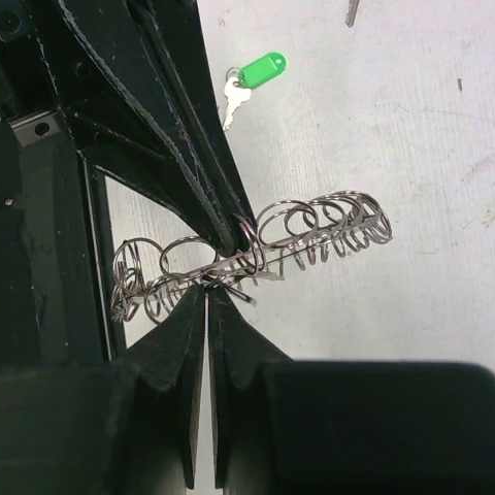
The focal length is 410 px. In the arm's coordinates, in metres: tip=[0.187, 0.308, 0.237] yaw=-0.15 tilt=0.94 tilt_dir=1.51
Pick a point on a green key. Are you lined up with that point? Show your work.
Green key: pixel (253, 73)
Going straight down, the gripper lands at: (239, 282)
Error right in the picture: about 0.013 m
Error up in the picture: about 0.199 m
Picture right, in the arm's axes = (cos(yaw), sin(yaw)) = (cos(-0.15), sin(-0.15)) = (0.989, -0.149)
Picture up, in the arm's axes = (-sin(yaw), cos(yaw)) = (0.149, 0.989)
Move = error right * picture right + error up * picture up = 0.013 * (0.989, -0.149) + 0.199 * (0.149, 0.989) = (0.043, 0.195) m
Target = tip + move = (0.187, 0.308) + (0.043, 0.195) = (0.230, 0.503) m
Length of the move = sqrt(0.043^2 + 0.195^2) = 0.200 m
Lined up (within 0.02 m)? 0.200 >= 0.02, so no
